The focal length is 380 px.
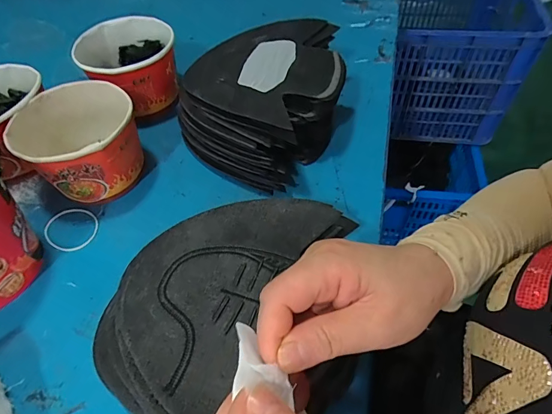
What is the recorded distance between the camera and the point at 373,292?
198 millimetres

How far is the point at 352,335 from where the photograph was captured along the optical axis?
0.633 feet

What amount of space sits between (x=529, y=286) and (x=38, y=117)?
467 millimetres

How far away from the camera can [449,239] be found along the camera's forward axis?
241mm

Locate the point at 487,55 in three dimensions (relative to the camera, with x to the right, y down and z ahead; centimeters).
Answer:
(44.2, -31.6, 78.6)

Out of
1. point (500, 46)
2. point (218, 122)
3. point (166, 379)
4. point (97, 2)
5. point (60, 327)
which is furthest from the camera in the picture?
point (500, 46)

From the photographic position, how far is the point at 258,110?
357 mm

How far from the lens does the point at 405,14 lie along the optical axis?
1.101m

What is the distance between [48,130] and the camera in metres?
0.421

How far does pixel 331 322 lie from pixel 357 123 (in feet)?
1.104

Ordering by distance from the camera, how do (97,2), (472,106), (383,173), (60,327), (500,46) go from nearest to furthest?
(60,327), (383,173), (97,2), (500,46), (472,106)

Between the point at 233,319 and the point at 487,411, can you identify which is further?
the point at 233,319

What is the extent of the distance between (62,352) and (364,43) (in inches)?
21.94

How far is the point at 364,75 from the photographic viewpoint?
53.2 cm

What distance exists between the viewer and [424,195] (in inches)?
36.54

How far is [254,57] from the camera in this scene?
16.49 inches

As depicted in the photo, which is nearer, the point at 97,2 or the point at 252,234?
the point at 252,234

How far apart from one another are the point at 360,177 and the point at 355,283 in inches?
9.38

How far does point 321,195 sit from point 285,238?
0.106 m

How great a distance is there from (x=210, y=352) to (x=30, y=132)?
12.76 inches

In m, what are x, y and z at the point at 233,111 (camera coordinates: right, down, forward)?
(-0.041, -0.093, 0.365)

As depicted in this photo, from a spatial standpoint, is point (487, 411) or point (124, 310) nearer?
point (487, 411)

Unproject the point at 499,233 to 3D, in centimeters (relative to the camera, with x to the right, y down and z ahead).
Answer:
(15.9, 1.9, 26.8)
